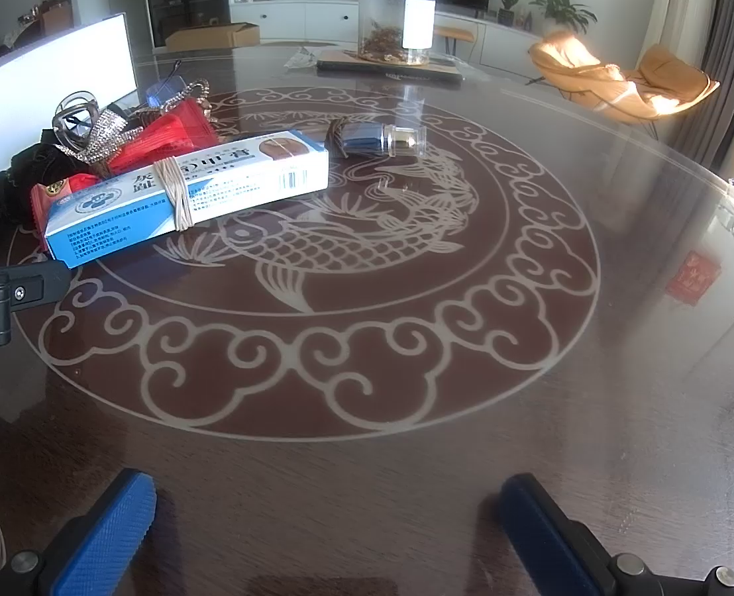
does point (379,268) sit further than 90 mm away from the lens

yes

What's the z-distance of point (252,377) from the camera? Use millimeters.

Its depth is about 132 mm.

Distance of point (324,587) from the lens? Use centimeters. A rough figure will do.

Point (324,587) sits about 9 cm away.

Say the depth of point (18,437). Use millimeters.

103 mm, roughly.

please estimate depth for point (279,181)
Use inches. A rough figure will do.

Estimated at 8 in.

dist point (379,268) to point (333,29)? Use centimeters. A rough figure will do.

roughly 288 cm

